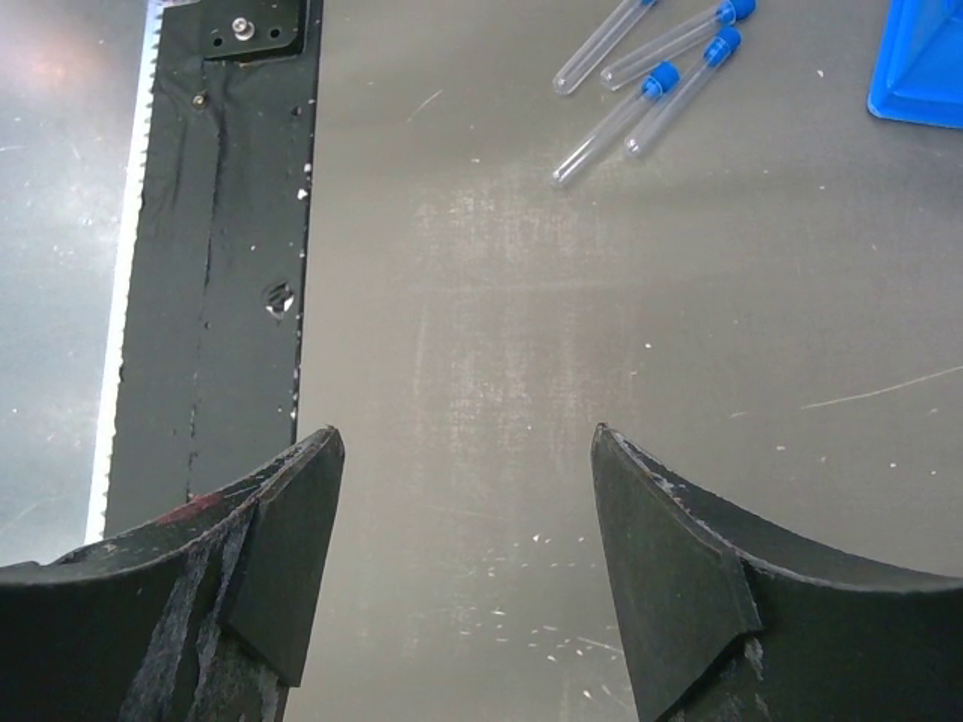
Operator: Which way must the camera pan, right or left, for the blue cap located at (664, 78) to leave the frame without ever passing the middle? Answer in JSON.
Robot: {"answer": "left"}
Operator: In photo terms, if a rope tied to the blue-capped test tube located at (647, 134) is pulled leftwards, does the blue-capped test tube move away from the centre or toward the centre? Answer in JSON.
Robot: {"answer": "toward the centre"}
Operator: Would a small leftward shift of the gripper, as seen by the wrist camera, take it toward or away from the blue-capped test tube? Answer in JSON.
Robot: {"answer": "away from"}
